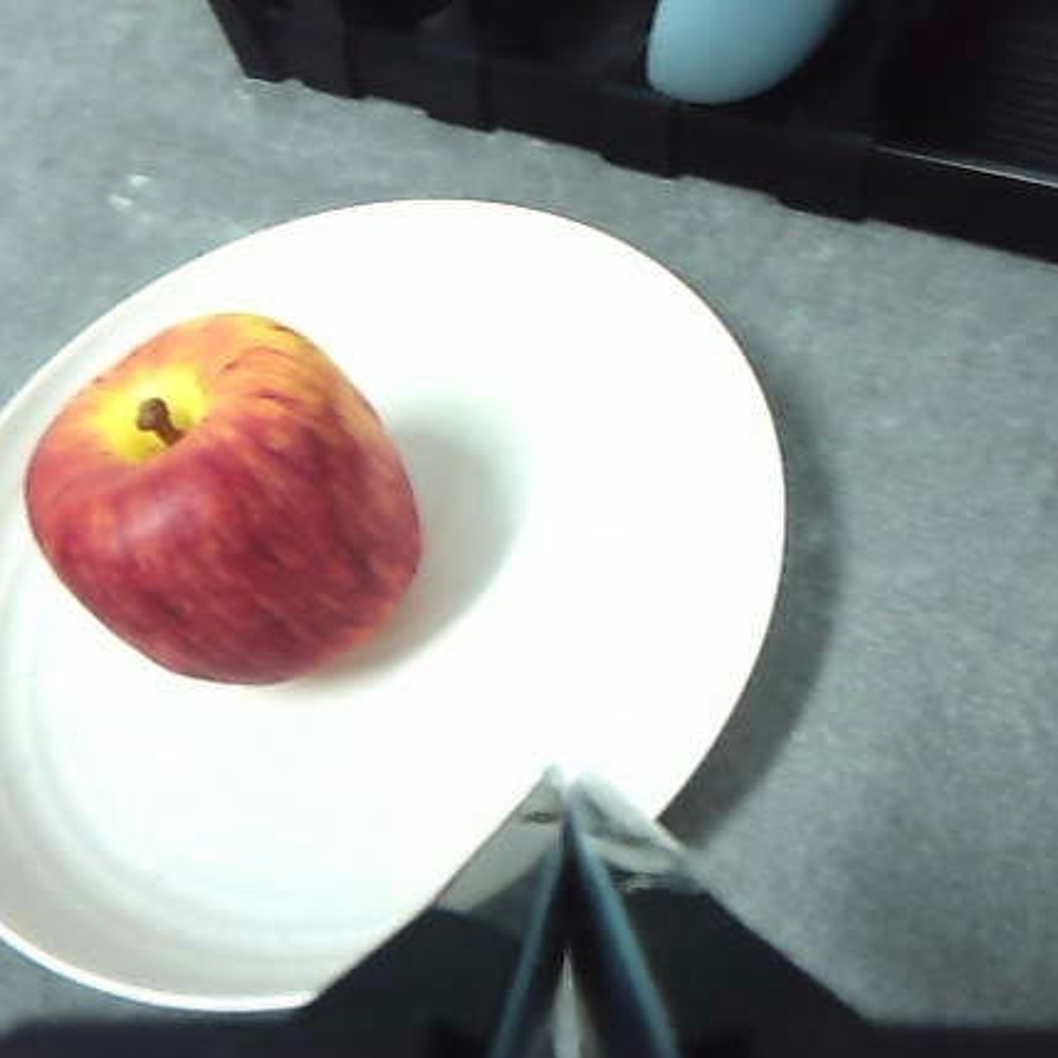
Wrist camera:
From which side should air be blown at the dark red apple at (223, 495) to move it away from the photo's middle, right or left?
right
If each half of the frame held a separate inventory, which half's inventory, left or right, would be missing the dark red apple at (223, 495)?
right
